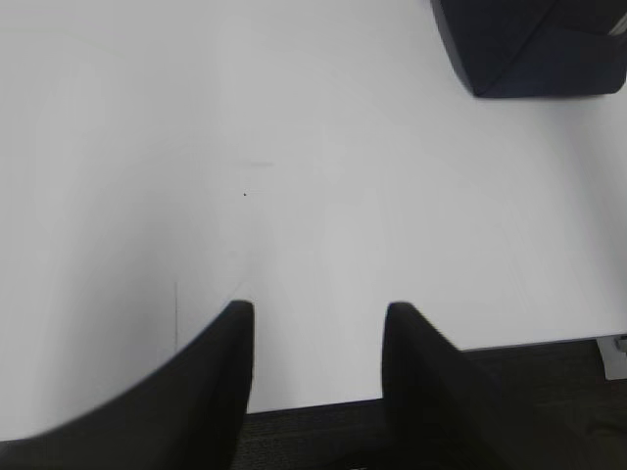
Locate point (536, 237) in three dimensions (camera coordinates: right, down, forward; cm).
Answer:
(18.4, 1.5, 40.0)

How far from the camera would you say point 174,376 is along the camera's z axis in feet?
0.262

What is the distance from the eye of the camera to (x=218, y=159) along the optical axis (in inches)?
16.12

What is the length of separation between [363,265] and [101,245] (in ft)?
0.665

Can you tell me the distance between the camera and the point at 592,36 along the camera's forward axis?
1.295 ft

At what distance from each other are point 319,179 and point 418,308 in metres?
0.133

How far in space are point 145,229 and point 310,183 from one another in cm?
13.7

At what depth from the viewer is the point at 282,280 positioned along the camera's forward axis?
1.212 feet

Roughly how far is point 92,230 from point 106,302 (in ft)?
0.194

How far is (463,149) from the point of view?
0.433 meters

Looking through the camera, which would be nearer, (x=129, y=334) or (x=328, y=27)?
(x=129, y=334)

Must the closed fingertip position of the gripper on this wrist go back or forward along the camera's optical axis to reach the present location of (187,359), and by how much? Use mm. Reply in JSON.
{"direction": "back", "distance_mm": 35}

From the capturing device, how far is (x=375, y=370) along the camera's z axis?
34.7 centimetres

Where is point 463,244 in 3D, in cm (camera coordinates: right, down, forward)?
(12.2, 2.0, 39.4)

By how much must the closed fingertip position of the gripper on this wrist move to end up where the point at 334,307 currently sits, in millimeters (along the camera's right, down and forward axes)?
(14, 35, 243)

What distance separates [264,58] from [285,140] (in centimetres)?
9.3

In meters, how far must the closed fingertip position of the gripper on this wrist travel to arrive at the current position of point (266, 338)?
0.239

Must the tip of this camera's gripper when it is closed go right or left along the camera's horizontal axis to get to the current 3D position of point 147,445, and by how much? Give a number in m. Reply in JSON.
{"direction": "left", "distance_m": 0.022}

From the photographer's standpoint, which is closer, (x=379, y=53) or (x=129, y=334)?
(x=129, y=334)

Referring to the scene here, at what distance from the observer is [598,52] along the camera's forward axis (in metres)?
0.411

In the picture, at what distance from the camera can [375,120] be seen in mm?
440

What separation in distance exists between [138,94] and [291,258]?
0.203 meters

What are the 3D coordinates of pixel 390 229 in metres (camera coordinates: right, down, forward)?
(0.063, 0.008, 0.394)

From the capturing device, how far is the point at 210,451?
7.5 cm
